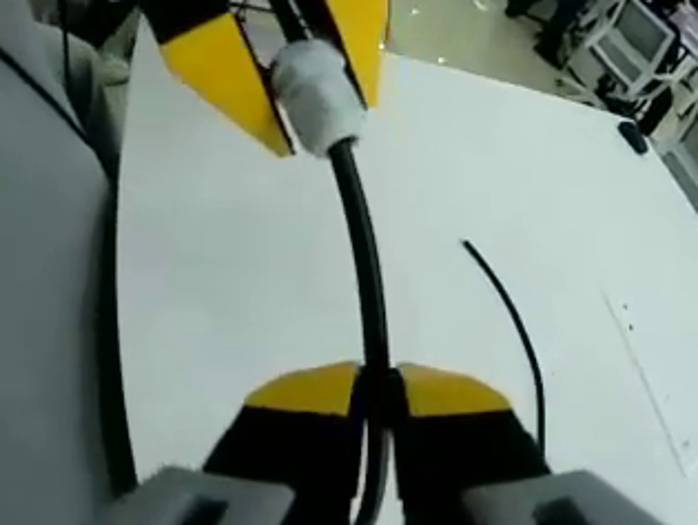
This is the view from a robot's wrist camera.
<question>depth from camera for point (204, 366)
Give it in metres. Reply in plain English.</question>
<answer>The z-distance from the camera to point (204, 366) is 0.326 metres.</answer>
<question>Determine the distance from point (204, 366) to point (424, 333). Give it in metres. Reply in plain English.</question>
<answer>Straight-line distance, point (204, 366) to point (424, 333): 0.197 metres.</answer>
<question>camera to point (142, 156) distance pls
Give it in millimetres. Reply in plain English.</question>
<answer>Point (142, 156) is at a depth of 393 millimetres.</answer>
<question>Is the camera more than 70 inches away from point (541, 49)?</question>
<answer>Yes</answer>
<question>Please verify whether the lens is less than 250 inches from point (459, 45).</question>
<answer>Yes</answer>
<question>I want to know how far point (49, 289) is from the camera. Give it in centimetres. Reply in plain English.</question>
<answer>The estimated depth of point (49, 289) from the camera is 26.8 centimetres.</answer>
